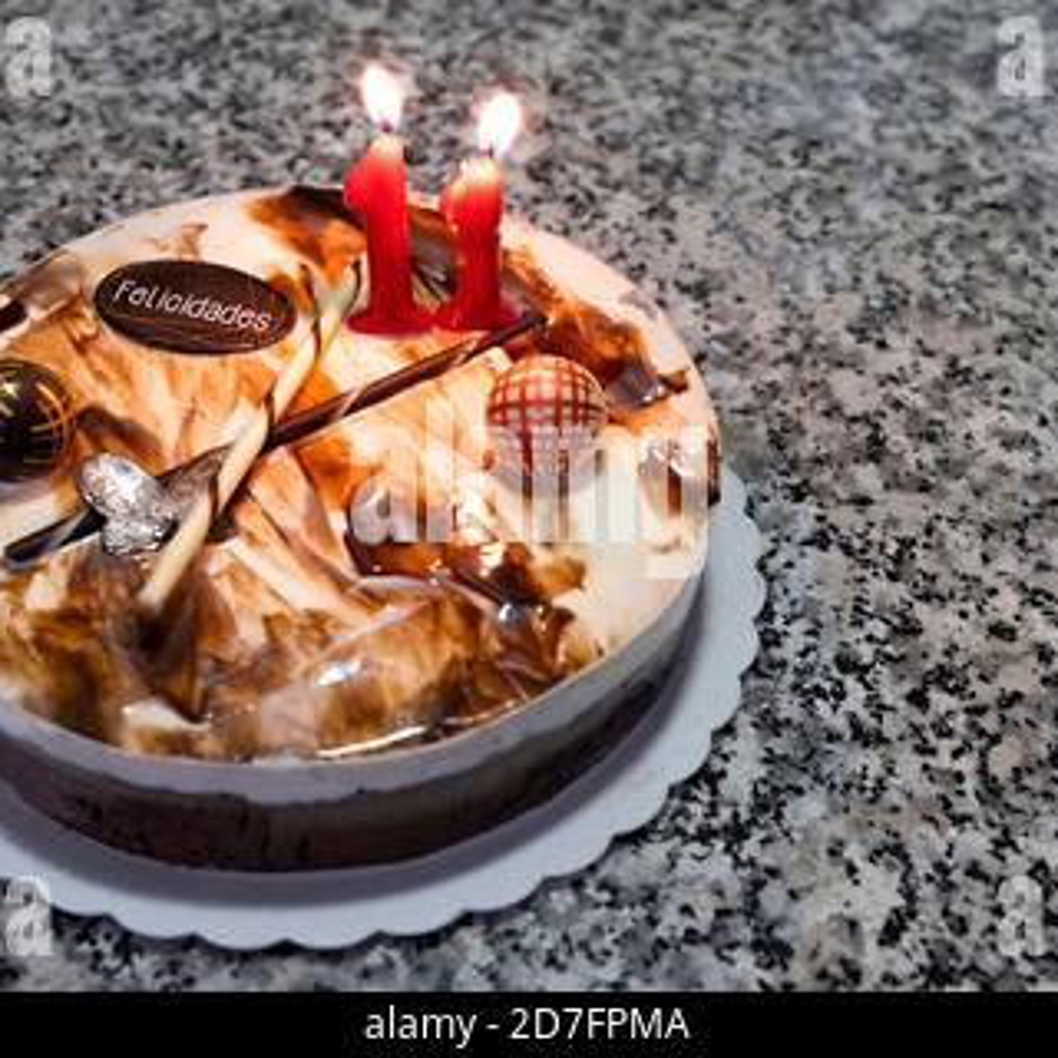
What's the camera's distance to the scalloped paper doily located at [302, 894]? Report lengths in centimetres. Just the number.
61.5
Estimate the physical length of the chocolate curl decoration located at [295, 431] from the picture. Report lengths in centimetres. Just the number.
15.4
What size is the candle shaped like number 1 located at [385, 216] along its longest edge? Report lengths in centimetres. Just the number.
7.4
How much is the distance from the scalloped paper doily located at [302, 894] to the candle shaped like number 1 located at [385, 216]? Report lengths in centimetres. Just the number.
18.9
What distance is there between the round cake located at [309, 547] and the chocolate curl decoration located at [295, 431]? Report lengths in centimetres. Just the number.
3.9
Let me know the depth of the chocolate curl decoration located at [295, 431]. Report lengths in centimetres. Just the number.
64.9
